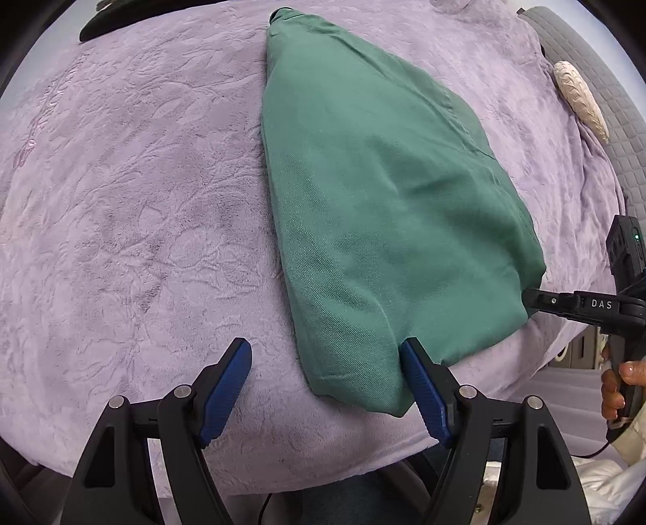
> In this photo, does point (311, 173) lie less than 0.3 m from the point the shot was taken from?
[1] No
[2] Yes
2
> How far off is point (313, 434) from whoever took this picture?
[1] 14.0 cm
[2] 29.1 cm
1
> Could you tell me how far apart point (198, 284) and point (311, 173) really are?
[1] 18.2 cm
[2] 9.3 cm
2
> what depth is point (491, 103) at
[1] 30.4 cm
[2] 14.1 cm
1
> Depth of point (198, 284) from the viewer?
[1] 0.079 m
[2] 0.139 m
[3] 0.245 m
2
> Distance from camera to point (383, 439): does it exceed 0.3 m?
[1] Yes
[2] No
2
